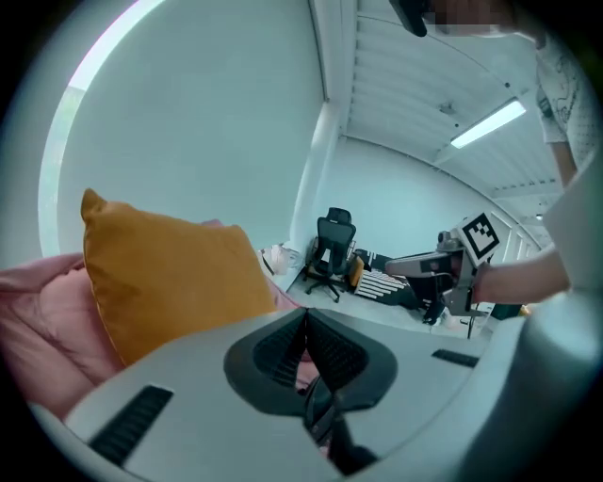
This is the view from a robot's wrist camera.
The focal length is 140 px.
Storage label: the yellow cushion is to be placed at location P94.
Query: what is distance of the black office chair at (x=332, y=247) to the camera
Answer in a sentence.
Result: The estimated depth of the black office chair at (x=332, y=247) from the camera is 1.73 metres.
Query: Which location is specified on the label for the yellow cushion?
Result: P94
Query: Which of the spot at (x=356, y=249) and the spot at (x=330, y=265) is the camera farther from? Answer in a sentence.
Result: Of the two, the spot at (x=356, y=249) and the spot at (x=330, y=265), the farther is the spot at (x=356, y=249).
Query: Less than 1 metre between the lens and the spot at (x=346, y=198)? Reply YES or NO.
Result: NO.
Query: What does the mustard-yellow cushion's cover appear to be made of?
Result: Fabric
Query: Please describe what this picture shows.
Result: A wide-angle view from a gripper shows a mustard-yellow cushion on pink fabric in a bright white room, with an office chair in the background and a person's arm holding a device with a square black-and-white marker at the right.
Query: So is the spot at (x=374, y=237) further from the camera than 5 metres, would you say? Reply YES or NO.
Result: NO.
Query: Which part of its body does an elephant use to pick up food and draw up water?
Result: An elephant uses its trunk.
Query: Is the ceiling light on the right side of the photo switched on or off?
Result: Switched on
